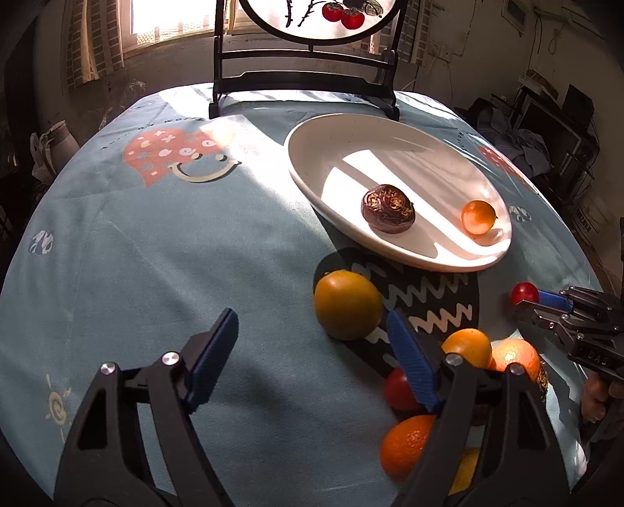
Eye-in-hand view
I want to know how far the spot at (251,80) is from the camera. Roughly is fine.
It's 14 inches away.

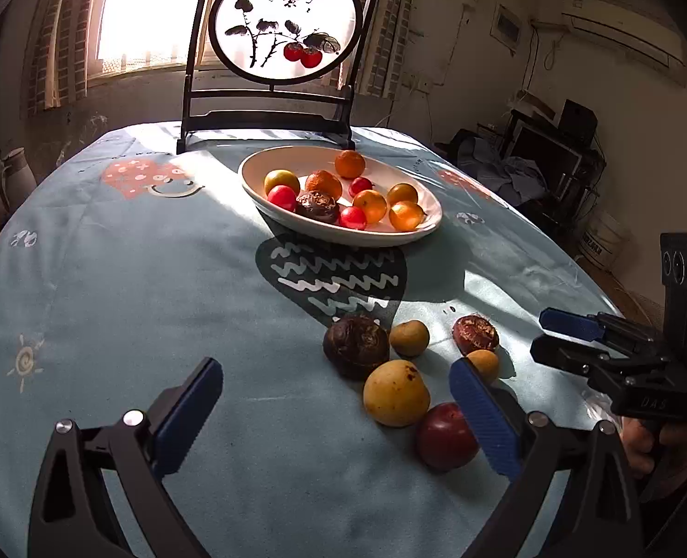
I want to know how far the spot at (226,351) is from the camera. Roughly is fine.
It's 7 inches away.

